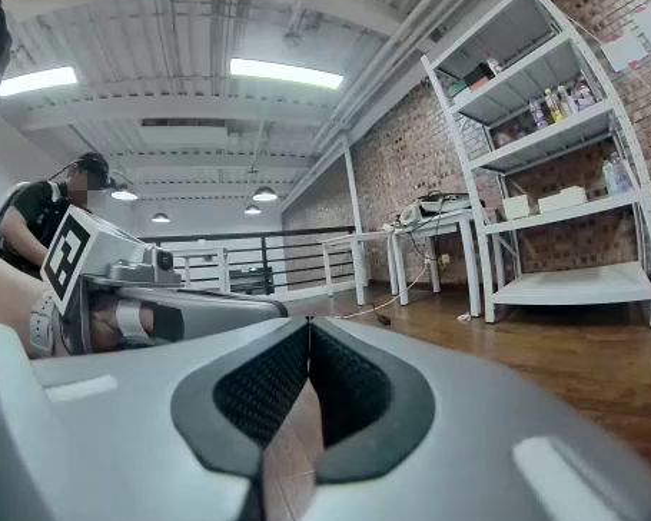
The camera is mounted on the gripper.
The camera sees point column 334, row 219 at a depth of 408 cm.
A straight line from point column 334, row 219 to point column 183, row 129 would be 301 cm long.
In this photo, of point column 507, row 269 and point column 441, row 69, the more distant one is point column 507, row 269.
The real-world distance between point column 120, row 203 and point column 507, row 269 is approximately 721 cm.
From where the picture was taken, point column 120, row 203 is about 406 cm away.
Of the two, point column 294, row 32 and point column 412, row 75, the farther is point column 412, row 75.
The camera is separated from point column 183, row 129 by 247 cm.
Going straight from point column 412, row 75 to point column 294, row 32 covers 146 cm.
